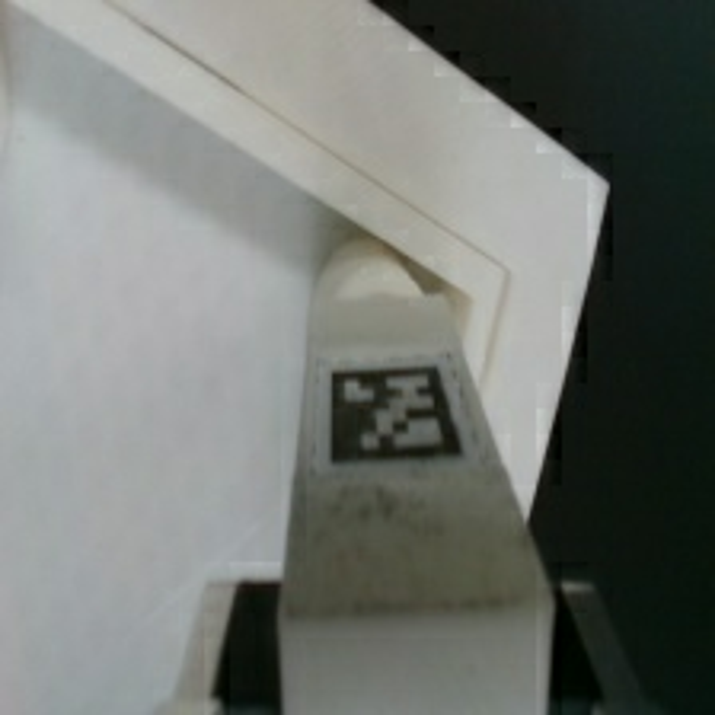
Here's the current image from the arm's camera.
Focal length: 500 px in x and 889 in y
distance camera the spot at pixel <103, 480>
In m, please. 0.147
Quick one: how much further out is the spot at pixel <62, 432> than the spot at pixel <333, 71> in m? 0.028
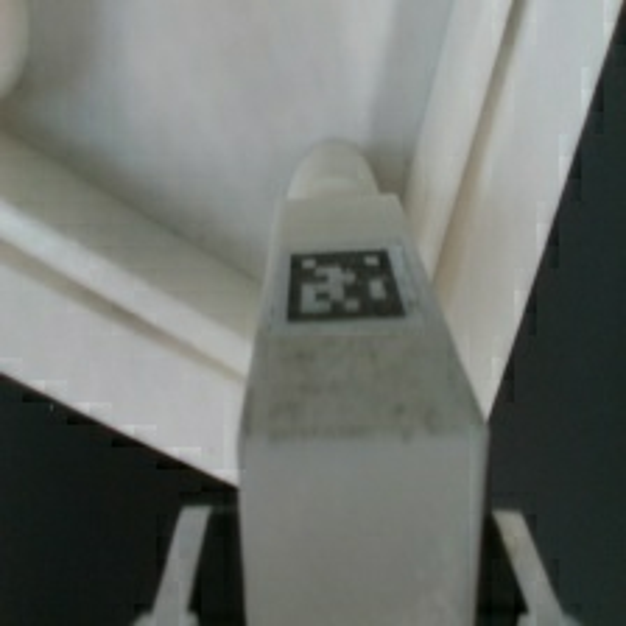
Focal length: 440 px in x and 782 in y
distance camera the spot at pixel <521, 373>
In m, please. 0.161
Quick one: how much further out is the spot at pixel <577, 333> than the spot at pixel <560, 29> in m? 0.049
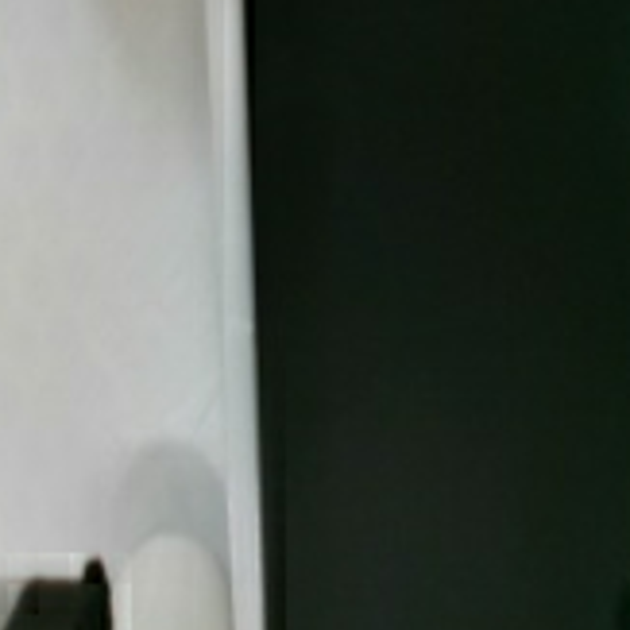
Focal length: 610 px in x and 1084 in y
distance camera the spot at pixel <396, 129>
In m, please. 0.154
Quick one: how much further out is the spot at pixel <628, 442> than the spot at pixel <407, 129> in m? 0.026
